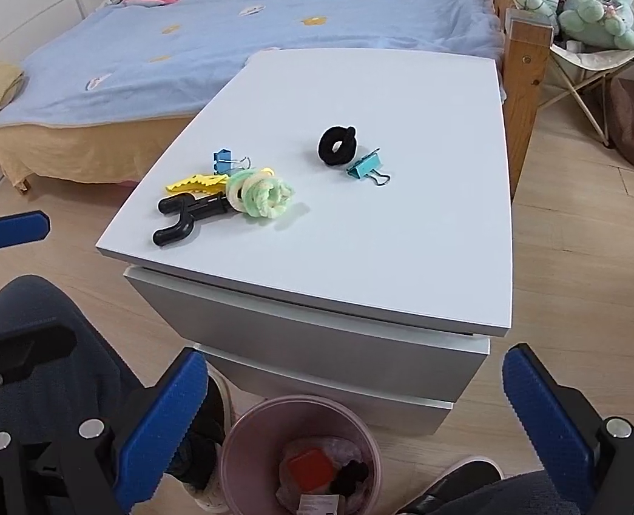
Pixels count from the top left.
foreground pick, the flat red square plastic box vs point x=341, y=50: point x=341, y=50
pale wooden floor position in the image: x=596, y=292
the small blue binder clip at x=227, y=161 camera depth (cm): 31.4
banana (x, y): Can't see any banana.
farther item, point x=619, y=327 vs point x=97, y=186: point x=97, y=186
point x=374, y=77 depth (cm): 40.0
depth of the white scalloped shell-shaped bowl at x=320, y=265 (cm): Not in view.
